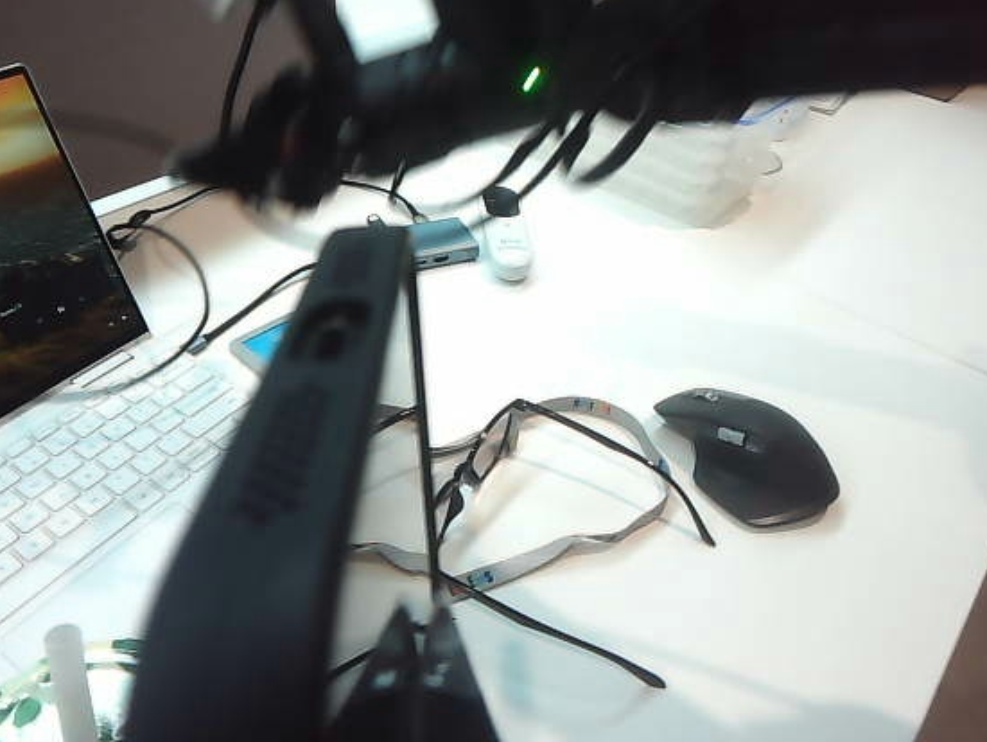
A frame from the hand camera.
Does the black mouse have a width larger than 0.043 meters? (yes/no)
yes
